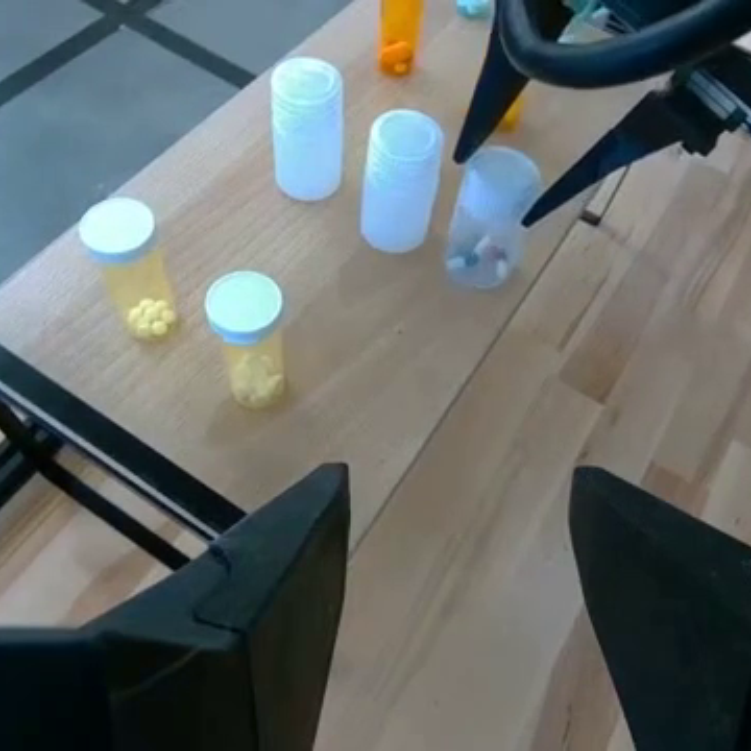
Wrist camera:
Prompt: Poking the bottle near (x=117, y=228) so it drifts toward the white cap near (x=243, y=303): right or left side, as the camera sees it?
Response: left

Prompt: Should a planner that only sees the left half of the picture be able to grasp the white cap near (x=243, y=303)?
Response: yes

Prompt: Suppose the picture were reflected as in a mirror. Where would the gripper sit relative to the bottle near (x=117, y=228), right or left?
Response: left

